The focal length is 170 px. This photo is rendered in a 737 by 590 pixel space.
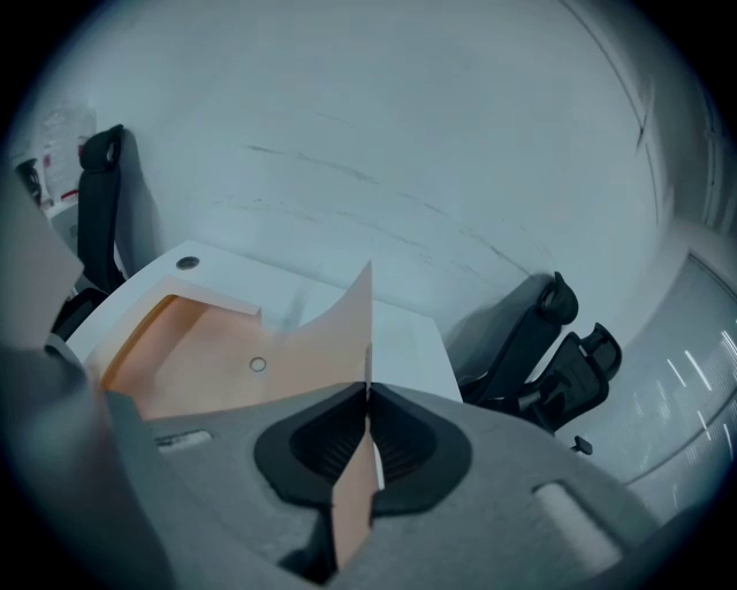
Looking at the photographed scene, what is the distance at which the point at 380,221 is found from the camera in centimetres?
43.9

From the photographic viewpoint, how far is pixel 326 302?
46.7 cm

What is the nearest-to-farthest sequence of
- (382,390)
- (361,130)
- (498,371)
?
(382,390)
(361,130)
(498,371)

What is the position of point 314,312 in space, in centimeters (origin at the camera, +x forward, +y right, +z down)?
(42.2, -13.7, 4.9)

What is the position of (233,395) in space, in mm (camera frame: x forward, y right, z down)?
(210, -216, 162)

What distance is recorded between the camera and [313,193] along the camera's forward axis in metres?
0.391

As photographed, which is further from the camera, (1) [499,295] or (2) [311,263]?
(1) [499,295]

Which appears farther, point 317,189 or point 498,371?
point 498,371

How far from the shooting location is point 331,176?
1.221 ft

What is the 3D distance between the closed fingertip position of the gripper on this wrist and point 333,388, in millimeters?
19

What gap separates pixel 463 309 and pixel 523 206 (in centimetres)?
41.1

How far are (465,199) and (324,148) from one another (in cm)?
38.4

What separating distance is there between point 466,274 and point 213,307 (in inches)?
27.43

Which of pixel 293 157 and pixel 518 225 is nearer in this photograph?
pixel 293 157

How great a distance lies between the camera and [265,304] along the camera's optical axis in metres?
0.377

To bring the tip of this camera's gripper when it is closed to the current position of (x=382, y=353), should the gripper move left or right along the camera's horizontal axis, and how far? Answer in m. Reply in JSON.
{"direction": "right", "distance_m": 0.039}

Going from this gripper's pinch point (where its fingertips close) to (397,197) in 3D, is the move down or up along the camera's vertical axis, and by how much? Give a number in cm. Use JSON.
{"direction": "up", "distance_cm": 29.5}

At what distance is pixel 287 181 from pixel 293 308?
321mm

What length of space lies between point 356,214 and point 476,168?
1.126ft

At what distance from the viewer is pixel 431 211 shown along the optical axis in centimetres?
42.4

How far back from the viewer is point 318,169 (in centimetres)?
36.1

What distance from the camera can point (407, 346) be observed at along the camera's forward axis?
457 mm

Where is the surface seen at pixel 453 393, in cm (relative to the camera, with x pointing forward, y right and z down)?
(38.2, 21.2, 25.5)

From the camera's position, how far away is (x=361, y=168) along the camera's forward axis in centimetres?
36.4

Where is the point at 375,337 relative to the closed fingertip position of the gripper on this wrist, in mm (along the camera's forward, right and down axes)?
(335, 24, 60)

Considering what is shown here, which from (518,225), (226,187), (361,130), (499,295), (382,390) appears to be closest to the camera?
(382,390)

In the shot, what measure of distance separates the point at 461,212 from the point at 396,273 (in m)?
0.257
